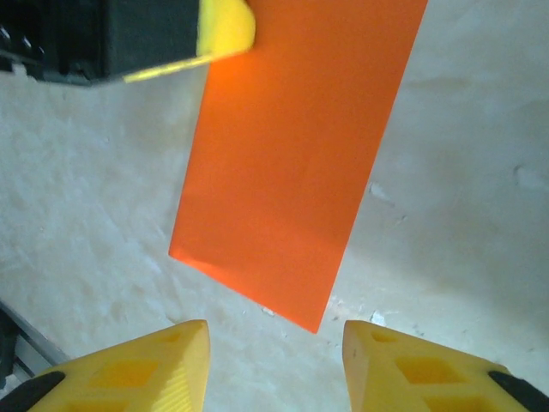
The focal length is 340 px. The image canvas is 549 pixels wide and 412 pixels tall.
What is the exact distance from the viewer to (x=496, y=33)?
11.8cm

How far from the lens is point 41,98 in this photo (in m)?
0.257

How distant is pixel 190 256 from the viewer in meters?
0.195

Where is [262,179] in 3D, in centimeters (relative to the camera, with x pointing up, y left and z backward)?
(1.5, 0.6, -16.8)

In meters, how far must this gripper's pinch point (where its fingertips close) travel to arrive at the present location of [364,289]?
0.067

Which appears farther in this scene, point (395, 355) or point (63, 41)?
point (63, 41)

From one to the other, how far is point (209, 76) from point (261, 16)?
0.131ft

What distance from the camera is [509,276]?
0.122 m

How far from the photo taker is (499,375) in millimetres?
63

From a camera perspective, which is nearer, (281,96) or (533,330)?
(533,330)

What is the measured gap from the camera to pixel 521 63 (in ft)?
0.379

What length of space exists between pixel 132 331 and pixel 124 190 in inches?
3.74

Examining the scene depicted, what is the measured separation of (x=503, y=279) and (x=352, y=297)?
58mm

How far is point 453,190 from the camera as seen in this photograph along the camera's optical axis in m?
0.128

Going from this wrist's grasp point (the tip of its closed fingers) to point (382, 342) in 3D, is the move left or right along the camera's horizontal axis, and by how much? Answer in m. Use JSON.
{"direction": "right", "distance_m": 0.024}

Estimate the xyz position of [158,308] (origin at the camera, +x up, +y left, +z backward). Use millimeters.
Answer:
(-62, 73, -212)

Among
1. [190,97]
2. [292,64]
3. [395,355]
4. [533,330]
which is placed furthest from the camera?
[190,97]

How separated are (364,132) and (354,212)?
0.113 ft

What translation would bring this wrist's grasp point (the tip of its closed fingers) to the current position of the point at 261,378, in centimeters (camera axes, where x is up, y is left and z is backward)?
(-5.4, 0.8, -8.5)

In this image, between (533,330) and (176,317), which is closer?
(533,330)

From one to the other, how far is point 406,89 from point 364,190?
0.044 m

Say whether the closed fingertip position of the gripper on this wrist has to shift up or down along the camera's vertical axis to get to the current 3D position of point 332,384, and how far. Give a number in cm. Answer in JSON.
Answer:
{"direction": "down", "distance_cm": 4.8}

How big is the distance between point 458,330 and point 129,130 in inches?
8.17

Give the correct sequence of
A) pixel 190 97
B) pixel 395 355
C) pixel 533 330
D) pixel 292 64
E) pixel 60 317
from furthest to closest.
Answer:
1. pixel 60 317
2. pixel 190 97
3. pixel 292 64
4. pixel 533 330
5. pixel 395 355

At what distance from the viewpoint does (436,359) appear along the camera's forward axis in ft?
0.230

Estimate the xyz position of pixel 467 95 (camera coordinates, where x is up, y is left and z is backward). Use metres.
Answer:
(0.042, -0.072, -0.124)

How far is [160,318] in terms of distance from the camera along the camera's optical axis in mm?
211
